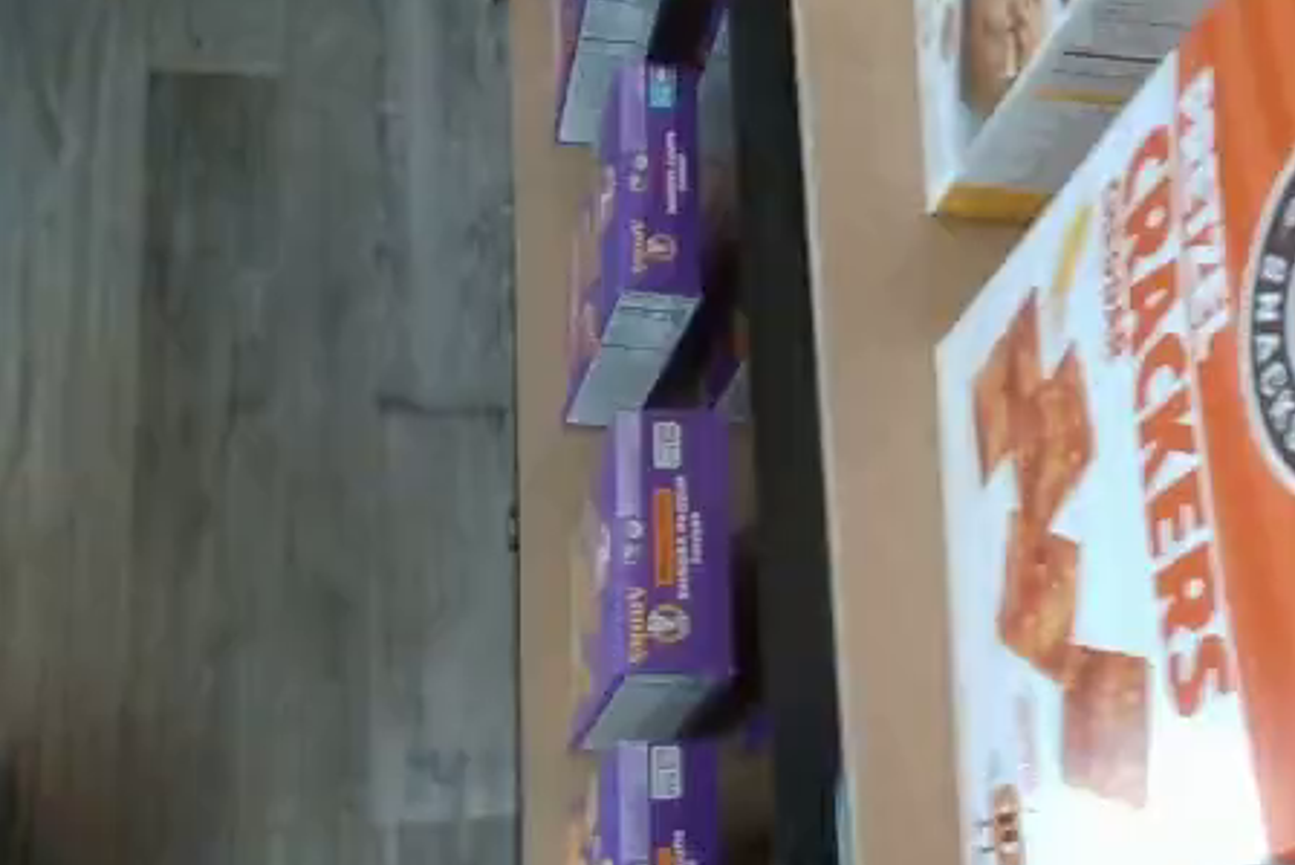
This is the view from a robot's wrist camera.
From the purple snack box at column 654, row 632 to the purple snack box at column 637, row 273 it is 0.197m.
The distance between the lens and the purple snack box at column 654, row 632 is 0.852m.
